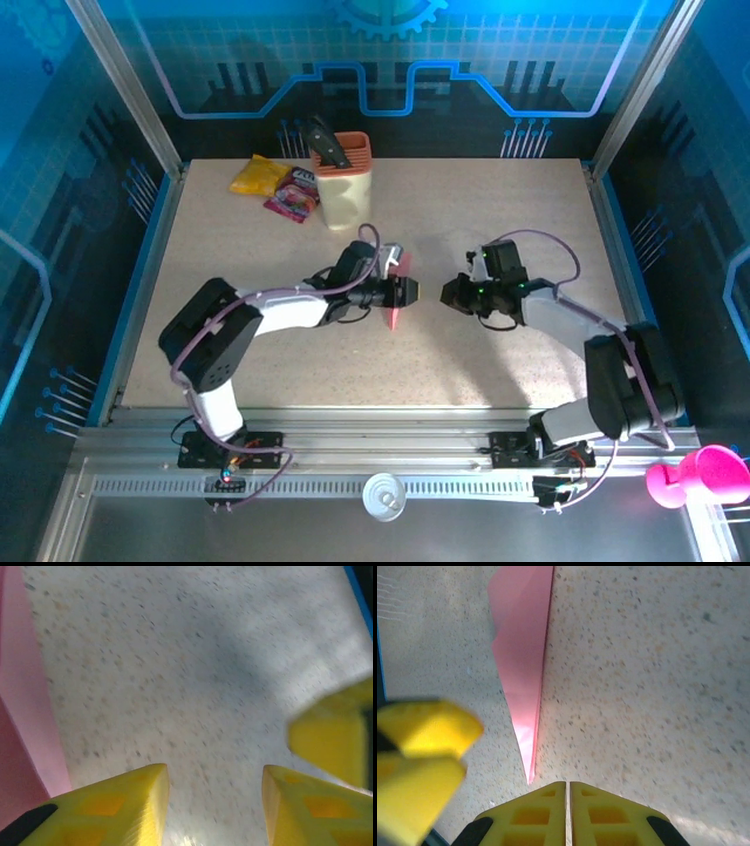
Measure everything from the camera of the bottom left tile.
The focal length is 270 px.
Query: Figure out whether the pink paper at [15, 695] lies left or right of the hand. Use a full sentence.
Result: To reach the pink paper at [15, 695], the hand has to go left.
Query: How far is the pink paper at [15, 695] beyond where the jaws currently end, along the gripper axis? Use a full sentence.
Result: Along the tool axis, the pink paper at [15, 695] sits beyond the tool tip by 4.1 cm.
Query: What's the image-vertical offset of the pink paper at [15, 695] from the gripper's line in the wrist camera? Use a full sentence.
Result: The gripper-frame vertical offset from the gripper line to the pink paper at [15, 695] comes out to 0.9 cm up.
